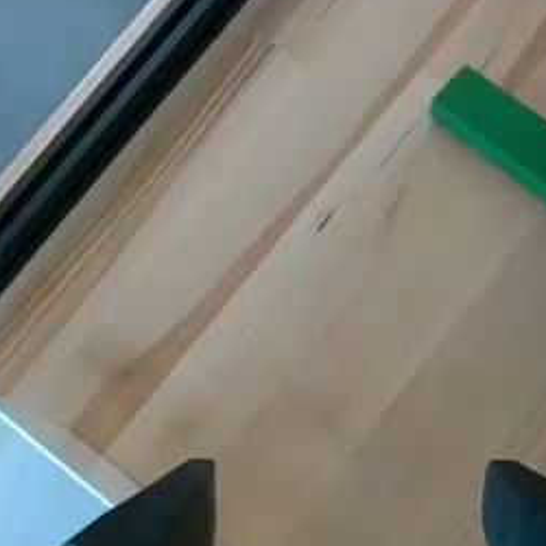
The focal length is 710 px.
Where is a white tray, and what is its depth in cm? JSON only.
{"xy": [9, 518], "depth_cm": 32.3}
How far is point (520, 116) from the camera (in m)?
0.310
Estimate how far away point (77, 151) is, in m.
0.342
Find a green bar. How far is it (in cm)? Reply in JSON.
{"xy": [516, 136], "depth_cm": 30.9}
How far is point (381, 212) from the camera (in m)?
0.326
